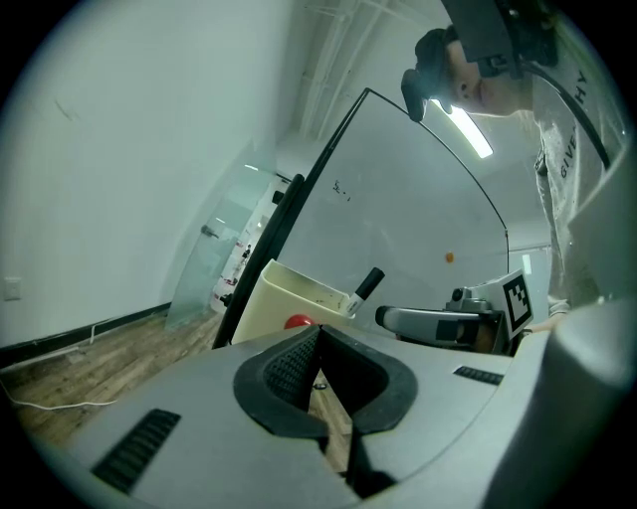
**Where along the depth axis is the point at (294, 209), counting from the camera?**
That's 0.28 metres.

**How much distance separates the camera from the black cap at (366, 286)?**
About 0.18 metres.

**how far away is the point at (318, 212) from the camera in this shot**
0.29 metres from the camera.

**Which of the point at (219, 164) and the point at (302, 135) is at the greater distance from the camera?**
The point at (302, 135) is deeper.

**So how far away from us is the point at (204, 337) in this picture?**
1.36 metres, roughly.

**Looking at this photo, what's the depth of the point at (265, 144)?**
I'd say 1.85 metres.

